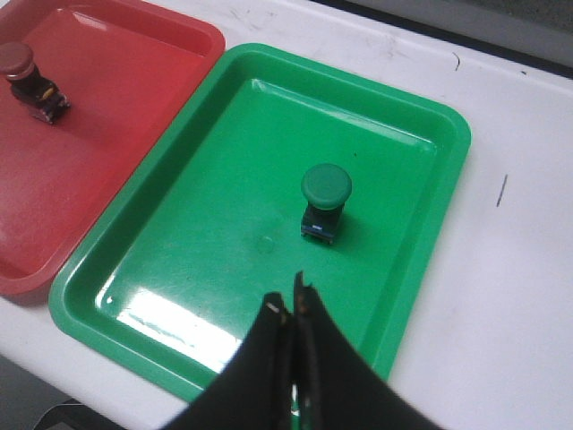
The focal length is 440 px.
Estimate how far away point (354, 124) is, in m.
0.453
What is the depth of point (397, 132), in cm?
44.8
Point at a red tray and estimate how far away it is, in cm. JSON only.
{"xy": [128, 60], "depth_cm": 49.3}
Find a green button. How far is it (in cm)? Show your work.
Pixel: (327, 184)
Endpoints: (305, 196), (349, 174)
Apparent size = sqrt((349 - 305)^2 + (196 - 174)^2) = 49 px
True size ≈ 3.7 cm
Distance = focal length * true size / apparent size = 440 * 3.7 / 49 = 33.2 cm
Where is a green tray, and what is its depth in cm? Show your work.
Pixel: (162, 288)
Endpoints: (198, 393), (314, 62)
Apparent size = sqrt((314 - 198)^2 + (393 - 62)^2) = 351 px
True size ≈ 32.3 cm
Distance = focal length * true size / apparent size = 440 * 32.3 / 351 = 40.5 cm
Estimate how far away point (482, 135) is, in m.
0.447
